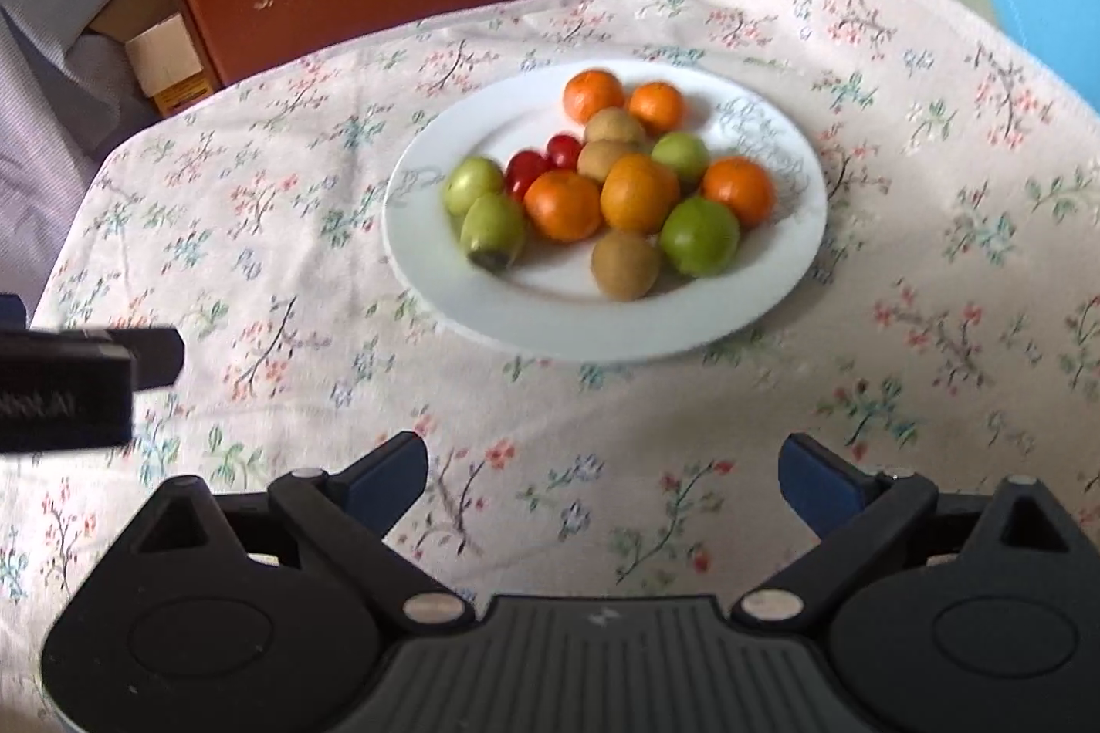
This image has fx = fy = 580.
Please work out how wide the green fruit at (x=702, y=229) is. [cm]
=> 2.9 cm wide.
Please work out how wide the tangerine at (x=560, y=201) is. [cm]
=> 3.0 cm wide.
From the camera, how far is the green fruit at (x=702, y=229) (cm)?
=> Somewhere near 21.1 cm.
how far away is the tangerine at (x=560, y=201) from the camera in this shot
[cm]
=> Somewhere near 22.7 cm.
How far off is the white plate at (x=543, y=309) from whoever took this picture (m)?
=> 0.216 m from the camera.
